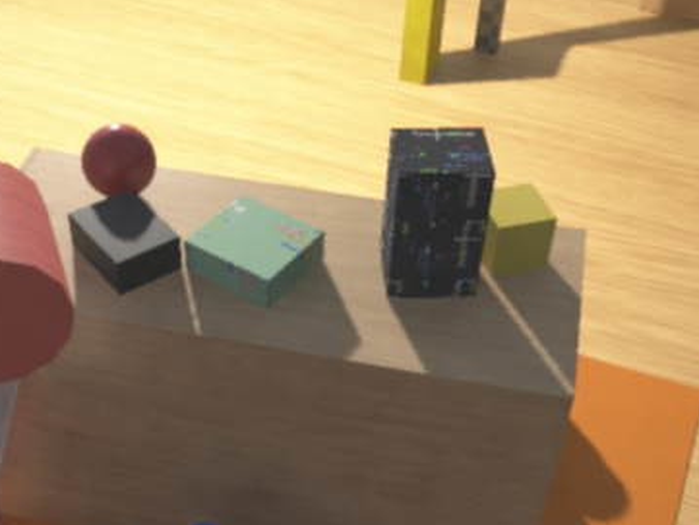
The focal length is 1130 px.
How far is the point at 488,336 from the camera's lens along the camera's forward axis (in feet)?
2.943

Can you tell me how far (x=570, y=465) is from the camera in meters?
1.183

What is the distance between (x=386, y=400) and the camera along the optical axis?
88.8 centimetres

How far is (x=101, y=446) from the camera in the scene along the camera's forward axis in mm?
997

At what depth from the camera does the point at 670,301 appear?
7.806ft

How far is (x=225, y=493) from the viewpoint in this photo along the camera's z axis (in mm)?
1004

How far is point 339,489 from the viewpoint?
0.969 meters

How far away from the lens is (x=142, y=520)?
105.6 cm

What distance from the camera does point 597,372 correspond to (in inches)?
50.85
